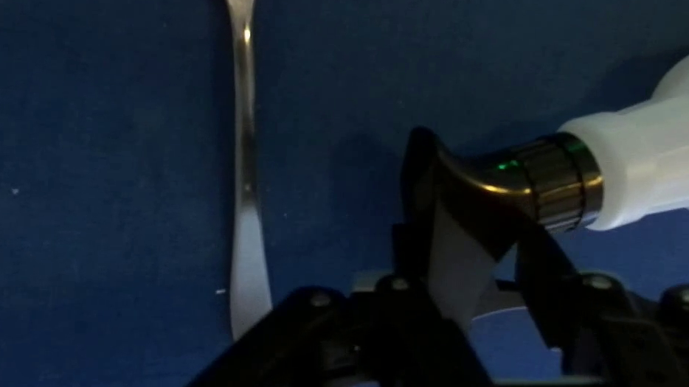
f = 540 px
Input: Which one's further back, point 392,123 or point 19,54? Use a full sentence.
Output: Of point 392,123 and point 19,54, the one with the larger depth is point 392,123.
Input: Distance of point 684,359 from the lens in cm? Round it. Use a full sentence.
Output: The distance from the camera to point 684,359 is 11 cm.
Input: Give the depth of point 594,139 relative to the camera. Answer in cm. Round it. Use a full sentence.
Output: The photo places point 594,139 at a depth of 16 cm.
